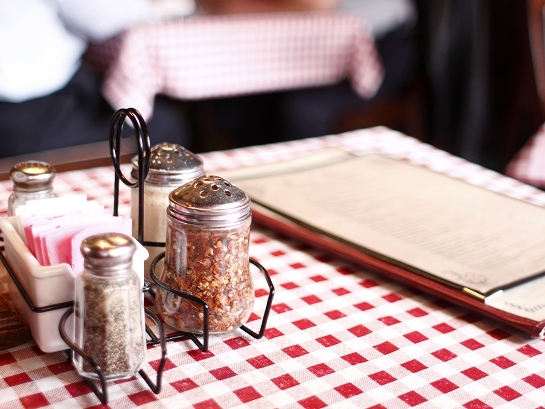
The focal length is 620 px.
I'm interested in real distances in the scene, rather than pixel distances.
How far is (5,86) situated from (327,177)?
1.26 metres

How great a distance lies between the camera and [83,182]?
3.63 ft

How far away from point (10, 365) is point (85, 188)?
50cm

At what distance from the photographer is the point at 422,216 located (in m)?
0.96

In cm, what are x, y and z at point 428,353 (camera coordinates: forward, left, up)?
(68, -17, -16)

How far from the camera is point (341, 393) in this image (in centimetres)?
60

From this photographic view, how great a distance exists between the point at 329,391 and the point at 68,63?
1.74 m

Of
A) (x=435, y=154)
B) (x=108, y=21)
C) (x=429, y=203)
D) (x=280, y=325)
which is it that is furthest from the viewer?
(x=108, y=21)

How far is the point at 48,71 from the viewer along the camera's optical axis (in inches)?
78.2

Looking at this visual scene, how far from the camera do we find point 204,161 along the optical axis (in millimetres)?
1236

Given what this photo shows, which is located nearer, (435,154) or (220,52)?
(435,154)

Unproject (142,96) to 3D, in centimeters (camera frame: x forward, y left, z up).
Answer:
(216, 45, 38)

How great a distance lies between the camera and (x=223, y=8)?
265cm

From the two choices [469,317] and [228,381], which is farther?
[469,317]

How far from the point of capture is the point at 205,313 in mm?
616

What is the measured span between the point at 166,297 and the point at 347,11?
2.41m

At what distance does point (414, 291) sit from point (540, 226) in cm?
26

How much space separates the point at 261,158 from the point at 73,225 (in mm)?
687

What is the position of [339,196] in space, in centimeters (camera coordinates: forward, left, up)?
(102, -11, 1)

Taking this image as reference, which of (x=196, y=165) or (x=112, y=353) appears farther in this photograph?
(x=196, y=165)

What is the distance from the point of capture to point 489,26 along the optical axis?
9.34ft

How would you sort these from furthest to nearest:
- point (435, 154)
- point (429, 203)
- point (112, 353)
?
point (435, 154), point (429, 203), point (112, 353)

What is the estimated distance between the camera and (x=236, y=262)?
0.64m
